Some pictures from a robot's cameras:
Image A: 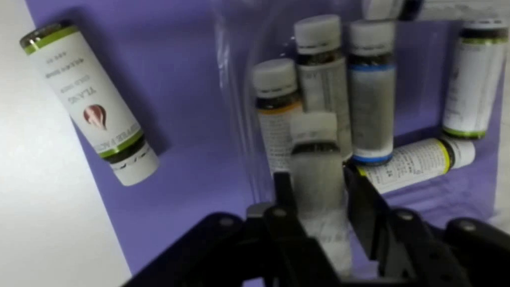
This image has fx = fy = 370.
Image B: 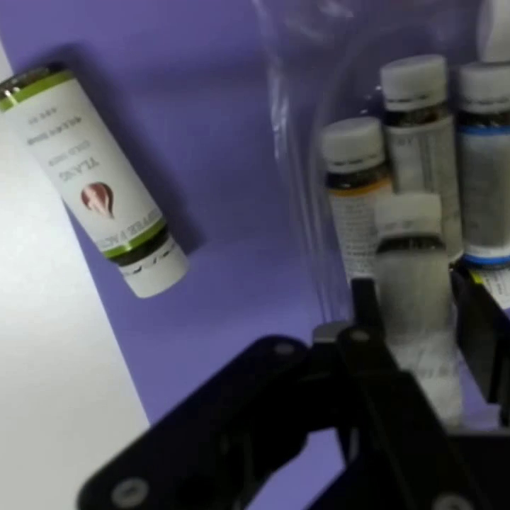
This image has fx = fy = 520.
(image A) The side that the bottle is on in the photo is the left.
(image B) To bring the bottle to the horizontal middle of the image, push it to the right.
